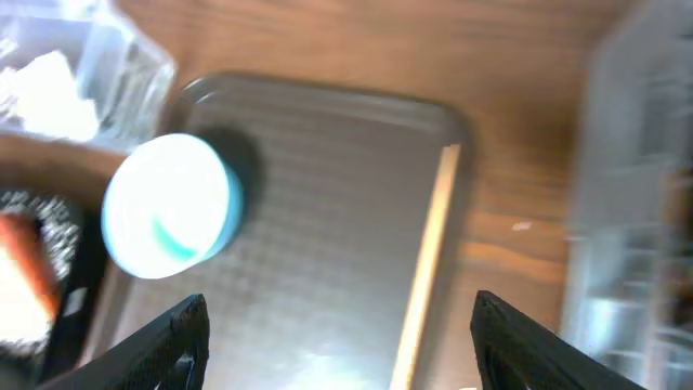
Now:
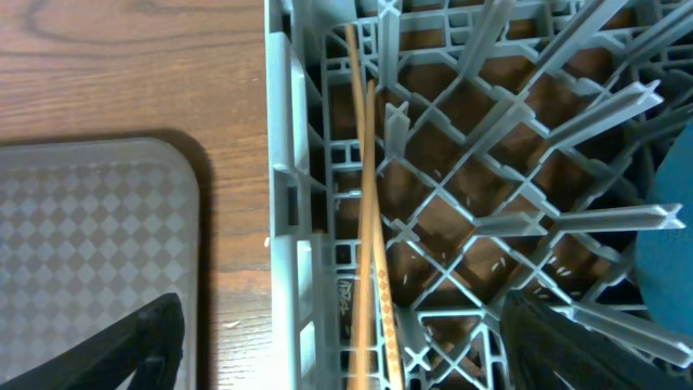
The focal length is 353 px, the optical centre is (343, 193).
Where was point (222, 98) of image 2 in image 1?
[504, 85]
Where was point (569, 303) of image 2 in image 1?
out of view
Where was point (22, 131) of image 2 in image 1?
[309, 75]
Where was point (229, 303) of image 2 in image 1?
[473, 270]
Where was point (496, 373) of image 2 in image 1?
out of view
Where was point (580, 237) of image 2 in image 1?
out of view
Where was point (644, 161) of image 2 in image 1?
out of view
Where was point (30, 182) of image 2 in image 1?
[310, 119]
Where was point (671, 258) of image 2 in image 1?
out of view
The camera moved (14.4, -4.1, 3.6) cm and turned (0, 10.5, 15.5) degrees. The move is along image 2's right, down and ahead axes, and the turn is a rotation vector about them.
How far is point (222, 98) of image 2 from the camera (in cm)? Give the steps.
In image 1: (504, 85)
Lens distortion: small
Without the rotation = (504, 85) rotated by (0, -10.5, -15.5) degrees = (400, 62)
Shift in x = 400 − 222 = 178 px
Pixels from centre = 400 − 343 = 57 px
Depth = (focal length × move right − pixels from centre × move ahead) / shift = (353 × 14.4 − 57 × 3.6) / 178 = (5083.2 − 205.2) / 178 = 4878 / 178 = 27.4 cm
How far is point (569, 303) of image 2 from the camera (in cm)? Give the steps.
In image 1: out of view, so can't triangulate
Estimated depth ≈ 20.8 cm
